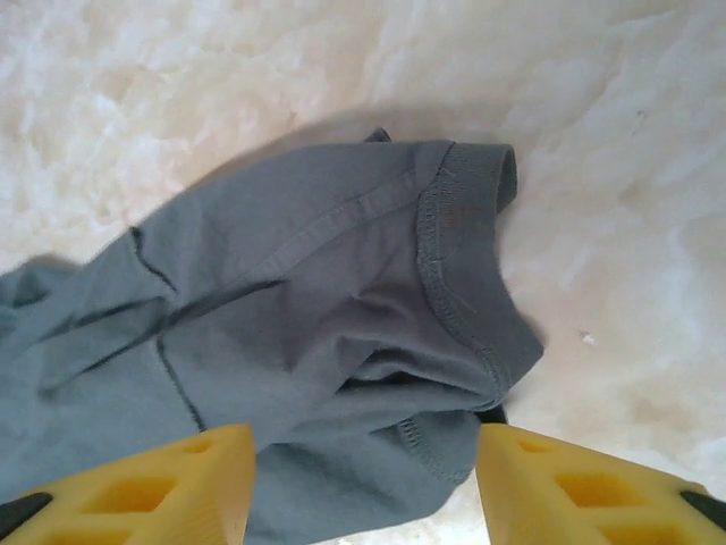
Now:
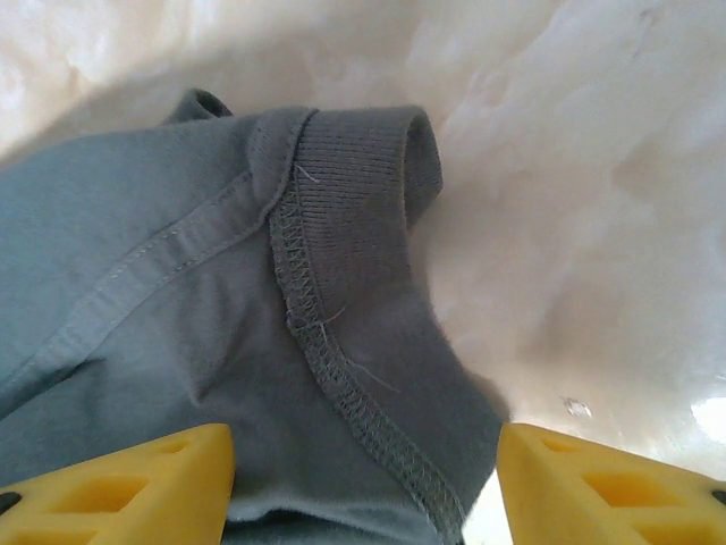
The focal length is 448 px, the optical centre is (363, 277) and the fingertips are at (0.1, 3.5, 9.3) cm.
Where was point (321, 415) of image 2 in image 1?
[428, 316]
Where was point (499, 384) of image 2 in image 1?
[539, 319]
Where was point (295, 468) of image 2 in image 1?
[410, 340]
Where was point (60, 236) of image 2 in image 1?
[286, 200]
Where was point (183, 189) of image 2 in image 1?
[374, 175]
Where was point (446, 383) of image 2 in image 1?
[506, 311]
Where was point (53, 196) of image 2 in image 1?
[286, 178]
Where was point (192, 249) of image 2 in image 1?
[370, 210]
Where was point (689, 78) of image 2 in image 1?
[663, 149]
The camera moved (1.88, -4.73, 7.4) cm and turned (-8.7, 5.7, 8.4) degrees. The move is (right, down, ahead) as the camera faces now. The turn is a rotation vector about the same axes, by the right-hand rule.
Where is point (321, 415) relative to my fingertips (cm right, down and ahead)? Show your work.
Match in image 1: (428, 316)
Lens distortion: small
Without the rotation = (428, 316) rotated by (8.7, -5.7, -8.4) degrees = (383, 241)
Shift in y = 241 - 415 = -174 px
Pixels from centre = 241 - 277 = -36 px
Depth = (focal length * move down - pixels from centre * move ahead) / shift = (448 * (-4.73) - (-36) * 7.4) / (-174) = (-2119.04 - (-266.4)) / (-174) = -1852.64 / (-174) = 10.6 cm
Right of the camera = (x - centre x) * depth / focal length = (321 - 363) * 10.6 / 448 = -1.0 cm
Down from the camera = (y - centre y) * depth / focal length = (415 - 277) * 10.6 / 448 = 3.3 cm
Offset = (right, down, depth) - fingertips = (-1.0, 3.3, 10.6) - (0.1, 3.5, 9.3) = (-1.1, -0.2, 1.3) cm
Would closing now pinch that exact spot? maybe
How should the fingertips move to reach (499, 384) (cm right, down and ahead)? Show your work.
Match in image 1: (539, 319)
Lens distortion: small
Without the rotation = (539, 319) rotated by (8.7, -5.7, -8.4) degrees = (489, 229)
Shift in y = 229 - 384 = -155 px
Pixels from centre = 229 - 277 = -48 px
Depth = (focal length * move down - pixels from centre * move ahead) / shift = (448 * (-4.73) - (-48) * 7.4) / (-155) = (-2119.04 - (-355.2)) / (-155) = -1763.84 / (-155) = 11.4 cm
Right of the camera = (x - centre x) * depth / focal length = (499 - 363) * 11.4 / 448 = 3.5 cm
Down from the camera = (y - centre y) * depth / focal length = (384 - 277) * 11.4 / 448 = 2.7 cm
Offset = (right, down, depth) - fingertips = (3.5, 2.7, 11.4) - (0.1, 3.5, 9.3) = (3.4, -0.8, 2.1) cm
Would closing now pinch that exact spot? no
